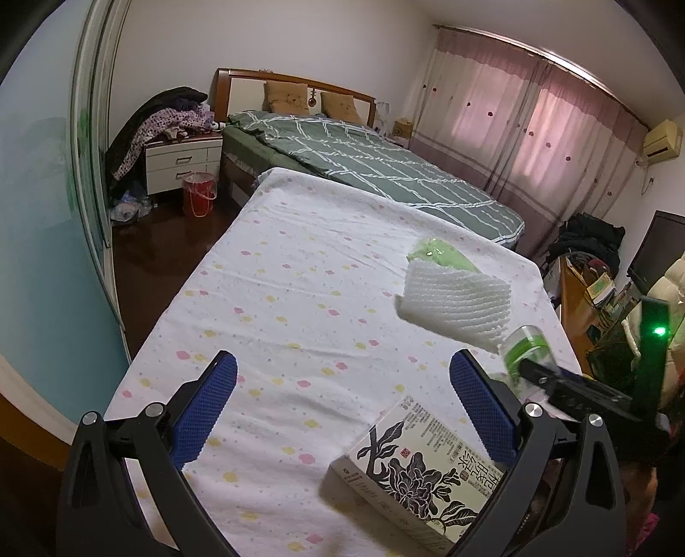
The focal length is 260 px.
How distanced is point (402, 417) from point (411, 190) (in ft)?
4.450

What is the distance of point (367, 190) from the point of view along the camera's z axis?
3.556ft

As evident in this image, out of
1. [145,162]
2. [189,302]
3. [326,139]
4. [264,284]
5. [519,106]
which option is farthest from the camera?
[519,106]

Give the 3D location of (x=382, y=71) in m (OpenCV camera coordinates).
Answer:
(0.518, -2.566, 2.411)

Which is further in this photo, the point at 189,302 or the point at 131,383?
the point at 189,302

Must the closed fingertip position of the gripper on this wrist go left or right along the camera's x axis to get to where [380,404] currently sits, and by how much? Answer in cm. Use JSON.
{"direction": "right", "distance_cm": 3.3}

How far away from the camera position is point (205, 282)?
24.2 centimetres

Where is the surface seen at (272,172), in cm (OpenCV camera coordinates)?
(-12.4, -20.1, 44.2)

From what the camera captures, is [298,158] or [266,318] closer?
[266,318]

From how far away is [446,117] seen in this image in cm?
269.1

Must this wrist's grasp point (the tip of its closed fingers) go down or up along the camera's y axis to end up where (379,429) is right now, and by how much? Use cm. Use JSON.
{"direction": "down", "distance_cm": 6.0}

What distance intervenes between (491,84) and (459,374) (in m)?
3.627

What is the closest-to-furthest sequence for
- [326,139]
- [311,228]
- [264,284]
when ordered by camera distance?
[264,284]
[311,228]
[326,139]

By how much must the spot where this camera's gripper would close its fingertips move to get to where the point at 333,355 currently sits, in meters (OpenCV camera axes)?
(-0.006, 0.029, 0.093)

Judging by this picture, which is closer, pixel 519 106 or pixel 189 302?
pixel 189 302

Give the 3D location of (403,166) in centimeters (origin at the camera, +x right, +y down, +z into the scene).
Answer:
(47.2, -86.7, 179.6)

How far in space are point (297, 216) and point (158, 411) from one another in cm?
35.4

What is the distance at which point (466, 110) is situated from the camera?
8.130ft

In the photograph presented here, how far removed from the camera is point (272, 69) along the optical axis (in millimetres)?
1736

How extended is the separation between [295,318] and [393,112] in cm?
369.2

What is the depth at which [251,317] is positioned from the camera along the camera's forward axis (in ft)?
0.750

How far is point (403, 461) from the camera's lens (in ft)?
0.443

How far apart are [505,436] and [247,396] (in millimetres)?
169

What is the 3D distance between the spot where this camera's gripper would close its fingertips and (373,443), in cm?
6.9

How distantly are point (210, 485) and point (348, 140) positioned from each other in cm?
233.3

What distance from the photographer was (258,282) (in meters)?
0.264

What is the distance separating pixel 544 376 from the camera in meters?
0.169
